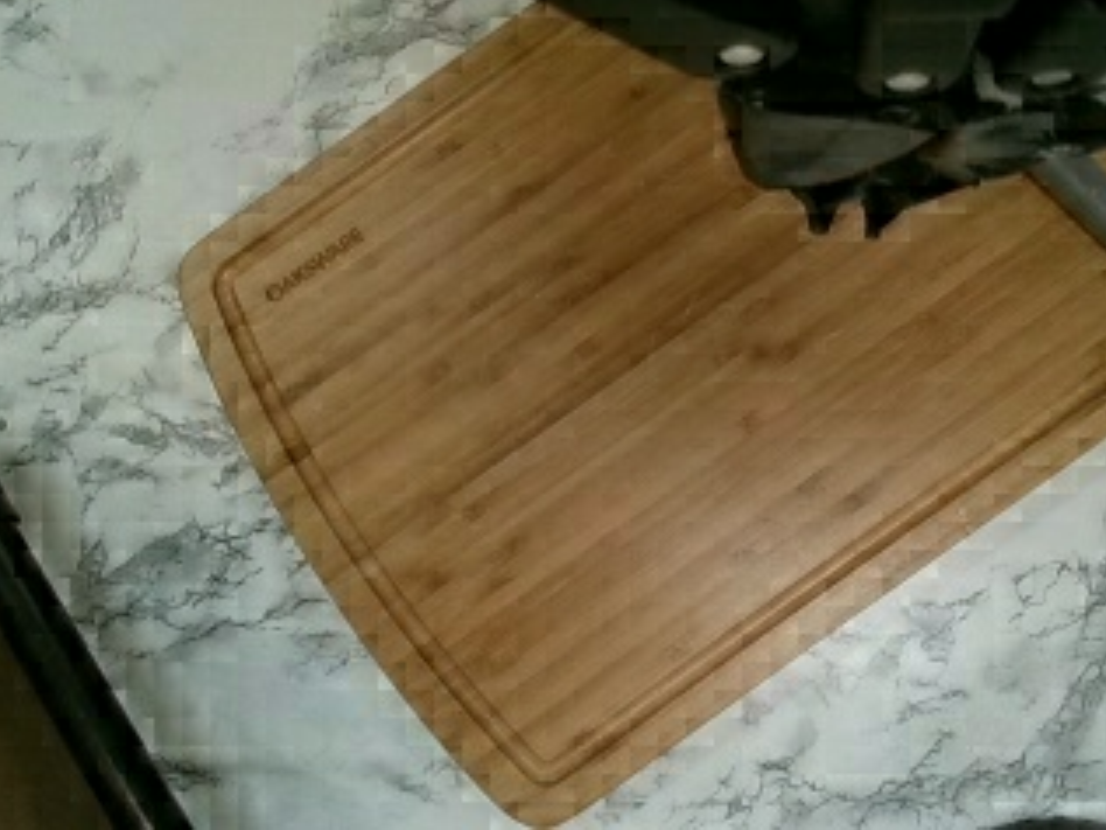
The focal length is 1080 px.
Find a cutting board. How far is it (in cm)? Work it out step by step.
Pixel: (691, 425)
Endpoints: (469, 50), (862, 604)
Apparent span = sqrt((862 - 469)^2 + (604 - 50)^2) = 679 px
Real span ≈ 29.3 cm
Distance = focal length * real span / apparent span = 1080 * 29.3 / 679 = 46.6 cm
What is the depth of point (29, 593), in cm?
41.8
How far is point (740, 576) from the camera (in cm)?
44.0
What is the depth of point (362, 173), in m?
0.476
